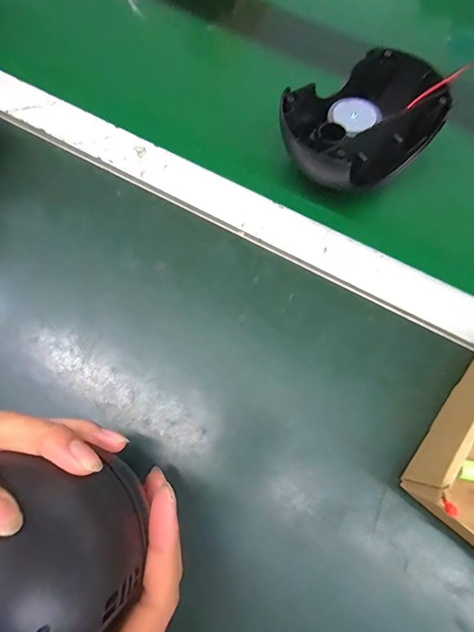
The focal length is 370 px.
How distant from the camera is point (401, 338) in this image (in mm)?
294

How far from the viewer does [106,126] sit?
347 millimetres

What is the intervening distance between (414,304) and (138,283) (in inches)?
9.15

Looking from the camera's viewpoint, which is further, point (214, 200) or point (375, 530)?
point (214, 200)

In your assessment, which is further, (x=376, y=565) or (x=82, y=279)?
(x=82, y=279)

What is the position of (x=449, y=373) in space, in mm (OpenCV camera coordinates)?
(167, 45, 289)

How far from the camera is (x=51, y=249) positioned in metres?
0.33

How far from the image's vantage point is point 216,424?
0.27 metres

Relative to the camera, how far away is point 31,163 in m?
0.33

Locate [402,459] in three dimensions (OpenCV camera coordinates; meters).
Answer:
(0.120, 0.105, 0.267)

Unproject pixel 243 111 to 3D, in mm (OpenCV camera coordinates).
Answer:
(11, -362, 649)

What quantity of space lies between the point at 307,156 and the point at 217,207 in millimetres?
86

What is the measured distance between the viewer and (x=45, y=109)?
35.5cm

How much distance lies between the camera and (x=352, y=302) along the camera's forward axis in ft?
0.99

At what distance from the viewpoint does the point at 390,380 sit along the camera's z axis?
11.32 inches

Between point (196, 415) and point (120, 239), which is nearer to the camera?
point (196, 415)

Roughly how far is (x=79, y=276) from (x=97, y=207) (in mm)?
65

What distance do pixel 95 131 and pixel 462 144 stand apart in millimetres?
677

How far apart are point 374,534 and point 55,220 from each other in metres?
0.36

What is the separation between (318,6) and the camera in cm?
65.0

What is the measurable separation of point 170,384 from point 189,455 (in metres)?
0.05
